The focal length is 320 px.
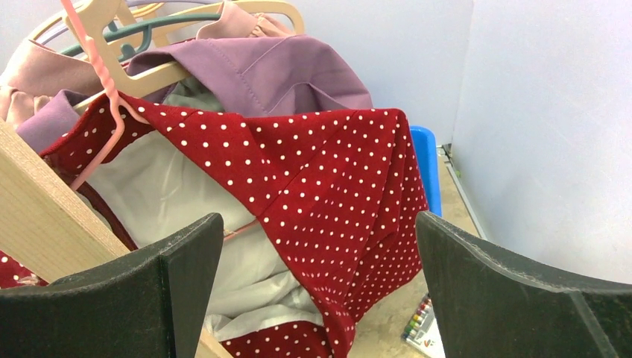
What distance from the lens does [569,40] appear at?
1.375 feet

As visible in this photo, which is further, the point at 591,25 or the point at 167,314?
the point at 591,25

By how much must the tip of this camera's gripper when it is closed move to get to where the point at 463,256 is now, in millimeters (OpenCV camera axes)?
(45, 7, -50)

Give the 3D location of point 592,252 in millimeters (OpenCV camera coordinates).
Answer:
(352, 88, 417)

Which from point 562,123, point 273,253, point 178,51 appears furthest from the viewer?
point 562,123

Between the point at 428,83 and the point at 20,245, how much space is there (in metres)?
0.764

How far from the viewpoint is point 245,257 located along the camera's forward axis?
266mm

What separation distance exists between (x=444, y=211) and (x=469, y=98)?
0.847ft

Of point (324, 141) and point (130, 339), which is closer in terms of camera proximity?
point (130, 339)

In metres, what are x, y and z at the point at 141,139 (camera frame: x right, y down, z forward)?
(-0.113, -0.028, 0.201)

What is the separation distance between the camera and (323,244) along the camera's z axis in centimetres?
25.0

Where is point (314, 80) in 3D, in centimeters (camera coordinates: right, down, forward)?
(-0.8, -10.3, 32.2)

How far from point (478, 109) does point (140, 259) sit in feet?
2.380

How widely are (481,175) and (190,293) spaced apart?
0.708 metres

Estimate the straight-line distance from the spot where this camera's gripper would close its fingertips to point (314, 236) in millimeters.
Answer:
94

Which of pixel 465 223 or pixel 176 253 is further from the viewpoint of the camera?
pixel 465 223

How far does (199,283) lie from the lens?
120mm

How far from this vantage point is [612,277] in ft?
1.282

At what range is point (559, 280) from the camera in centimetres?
7.0

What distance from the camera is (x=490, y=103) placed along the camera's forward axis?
0.629m

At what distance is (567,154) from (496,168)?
18.8 cm

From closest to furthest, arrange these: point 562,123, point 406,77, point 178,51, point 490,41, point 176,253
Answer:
point 176,253 < point 178,51 < point 562,123 < point 490,41 < point 406,77

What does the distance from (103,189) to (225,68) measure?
0.124m

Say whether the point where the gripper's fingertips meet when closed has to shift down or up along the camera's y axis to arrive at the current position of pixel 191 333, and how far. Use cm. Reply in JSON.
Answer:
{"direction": "down", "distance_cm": 3.8}

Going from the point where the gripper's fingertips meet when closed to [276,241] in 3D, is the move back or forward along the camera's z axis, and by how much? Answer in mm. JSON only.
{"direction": "forward", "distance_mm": 64}

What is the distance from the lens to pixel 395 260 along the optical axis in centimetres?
34.4

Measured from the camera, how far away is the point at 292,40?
29.8 cm
